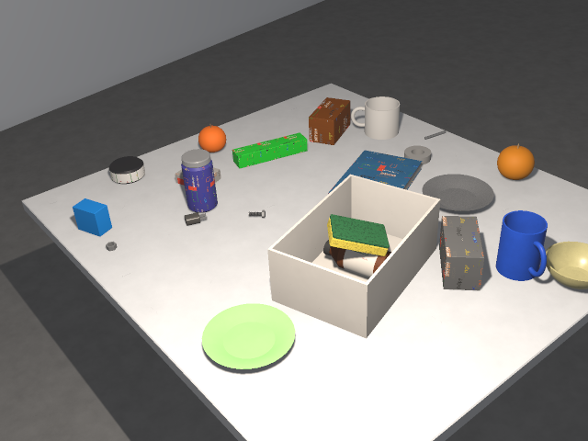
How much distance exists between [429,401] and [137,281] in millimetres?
613

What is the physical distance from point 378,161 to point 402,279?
18.35 inches

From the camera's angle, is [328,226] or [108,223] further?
[108,223]

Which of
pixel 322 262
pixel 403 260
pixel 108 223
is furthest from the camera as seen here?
pixel 108 223

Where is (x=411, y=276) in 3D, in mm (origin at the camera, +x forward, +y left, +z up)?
(1291, -223, -106)

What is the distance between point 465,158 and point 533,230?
0.423m

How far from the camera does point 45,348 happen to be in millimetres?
2073

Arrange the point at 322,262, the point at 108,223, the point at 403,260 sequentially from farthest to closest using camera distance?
the point at 108,223 → the point at 322,262 → the point at 403,260

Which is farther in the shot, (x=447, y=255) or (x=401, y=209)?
(x=401, y=209)

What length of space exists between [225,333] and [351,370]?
23.6 centimetres

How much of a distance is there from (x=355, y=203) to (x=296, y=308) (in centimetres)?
30.1

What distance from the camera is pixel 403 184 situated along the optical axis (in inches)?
61.12

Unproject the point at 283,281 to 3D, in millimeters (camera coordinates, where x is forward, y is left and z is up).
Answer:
(1225, 19, -111)

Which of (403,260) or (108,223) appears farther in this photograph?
(108,223)

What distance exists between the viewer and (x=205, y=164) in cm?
147.0

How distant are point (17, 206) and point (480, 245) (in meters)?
2.117

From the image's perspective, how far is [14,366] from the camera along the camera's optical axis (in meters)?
2.018

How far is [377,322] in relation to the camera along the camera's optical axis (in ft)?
3.936

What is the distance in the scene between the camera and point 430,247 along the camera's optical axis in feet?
4.411

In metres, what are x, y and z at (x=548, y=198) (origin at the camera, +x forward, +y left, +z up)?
(1.514, -0.568, 0.048)

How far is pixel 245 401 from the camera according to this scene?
1074 millimetres

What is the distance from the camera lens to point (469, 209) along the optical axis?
145.3 centimetres

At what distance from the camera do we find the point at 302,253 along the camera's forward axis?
1.312 metres
